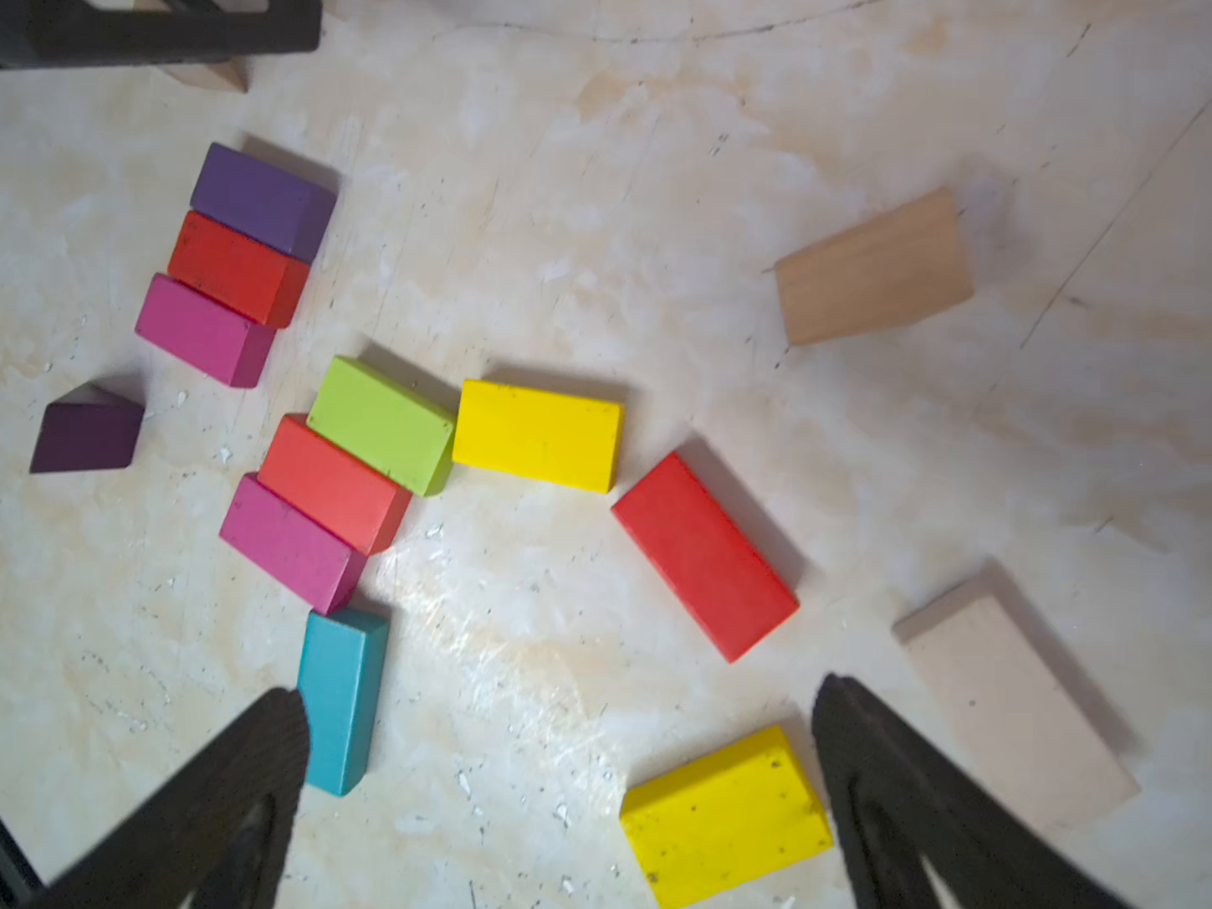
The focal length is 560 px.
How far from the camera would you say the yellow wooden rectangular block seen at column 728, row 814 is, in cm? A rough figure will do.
around 18 cm
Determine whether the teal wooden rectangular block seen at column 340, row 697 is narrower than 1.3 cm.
no
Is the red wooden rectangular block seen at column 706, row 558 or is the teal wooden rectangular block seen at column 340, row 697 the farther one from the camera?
the teal wooden rectangular block
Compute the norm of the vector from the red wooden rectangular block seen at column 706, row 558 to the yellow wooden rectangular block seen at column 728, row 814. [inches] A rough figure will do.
around 3 in
